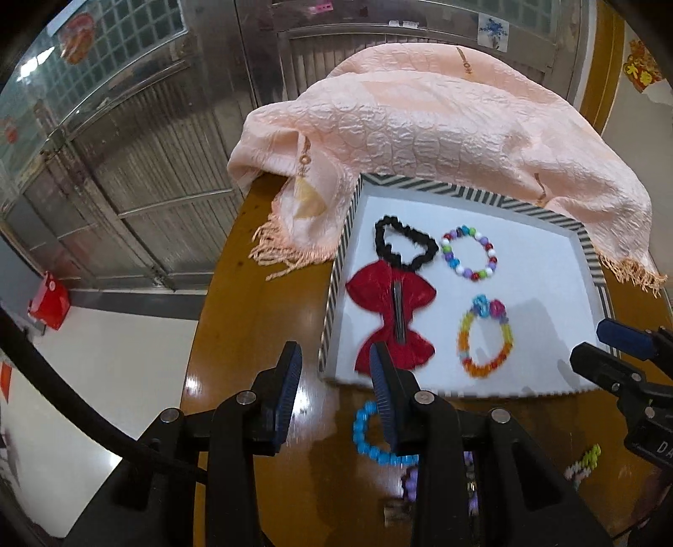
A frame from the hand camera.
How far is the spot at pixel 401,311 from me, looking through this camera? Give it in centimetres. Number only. 20.8
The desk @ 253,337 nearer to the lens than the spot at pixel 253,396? No.
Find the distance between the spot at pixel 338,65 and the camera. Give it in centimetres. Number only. 37.7
